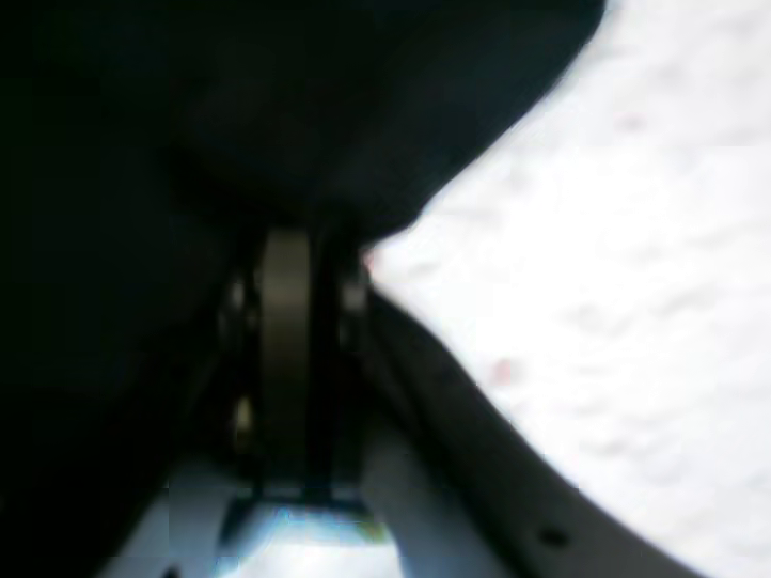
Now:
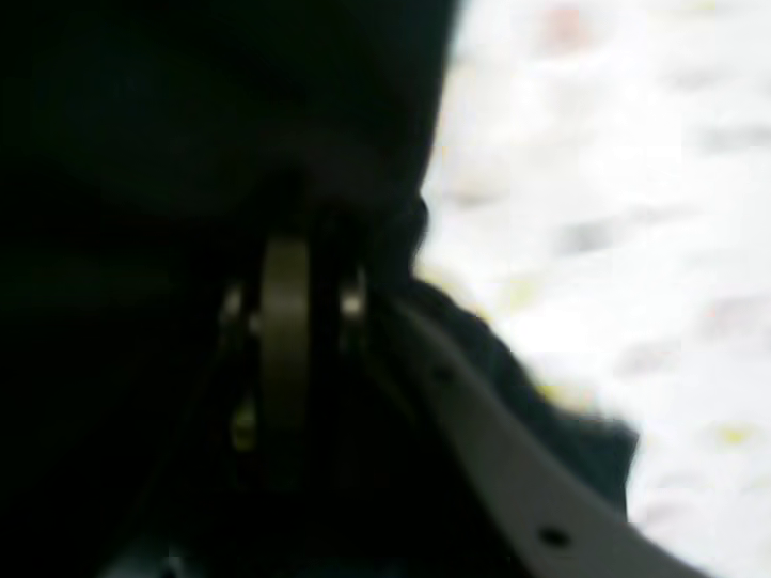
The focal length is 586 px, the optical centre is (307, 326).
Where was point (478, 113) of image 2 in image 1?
hidden
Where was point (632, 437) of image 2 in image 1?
out of view
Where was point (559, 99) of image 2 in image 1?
hidden
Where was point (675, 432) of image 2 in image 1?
out of view
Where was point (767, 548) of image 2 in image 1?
out of view
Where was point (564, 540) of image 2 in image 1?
on the gripper
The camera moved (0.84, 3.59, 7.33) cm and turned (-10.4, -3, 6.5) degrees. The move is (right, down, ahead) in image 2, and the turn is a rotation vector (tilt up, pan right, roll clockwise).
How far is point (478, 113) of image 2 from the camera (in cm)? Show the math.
Same point in image 1: hidden, so can't triangulate
Depth by eye ≈ 12.8 cm
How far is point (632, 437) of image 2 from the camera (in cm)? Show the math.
Same point in image 1: out of view, so can't triangulate
Depth by eye ≈ 15.6 cm
